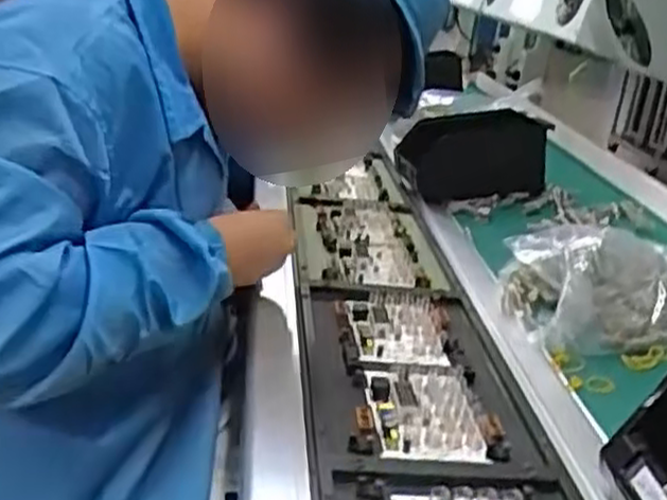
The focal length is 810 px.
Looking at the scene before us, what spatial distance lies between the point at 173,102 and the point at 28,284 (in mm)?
221

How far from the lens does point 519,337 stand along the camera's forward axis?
32.84 inches

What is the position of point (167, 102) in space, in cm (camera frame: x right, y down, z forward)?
(-15.4, -13.7, 76.0)

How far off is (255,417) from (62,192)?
0.347 meters

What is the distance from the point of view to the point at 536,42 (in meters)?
2.315

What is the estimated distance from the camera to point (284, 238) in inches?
32.76

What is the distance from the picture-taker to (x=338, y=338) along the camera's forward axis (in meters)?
0.812

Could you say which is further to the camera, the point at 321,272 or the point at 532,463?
the point at 321,272

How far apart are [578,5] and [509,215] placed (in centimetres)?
36.9

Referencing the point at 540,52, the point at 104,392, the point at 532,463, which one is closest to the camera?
the point at 532,463

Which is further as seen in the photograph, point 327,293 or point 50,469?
point 327,293

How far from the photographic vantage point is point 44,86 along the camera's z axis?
678 mm

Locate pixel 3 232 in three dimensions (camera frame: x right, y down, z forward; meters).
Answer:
(-0.270, -0.014, 0.677)

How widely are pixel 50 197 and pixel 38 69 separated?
10.5 centimetres

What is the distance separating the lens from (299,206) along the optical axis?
3.905ft

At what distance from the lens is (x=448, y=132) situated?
4.405 feet

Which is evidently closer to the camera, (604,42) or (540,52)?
(604,42)

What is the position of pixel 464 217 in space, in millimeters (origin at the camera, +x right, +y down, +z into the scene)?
(205, -50, 1253)

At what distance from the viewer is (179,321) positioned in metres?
0.745

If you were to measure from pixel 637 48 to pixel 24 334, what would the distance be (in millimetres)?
877

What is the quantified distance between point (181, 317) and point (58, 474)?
0.696 feet

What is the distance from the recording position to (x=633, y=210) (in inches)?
47.61

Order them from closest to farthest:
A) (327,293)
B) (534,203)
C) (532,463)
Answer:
(532,463) < (327,293) < (534,203)
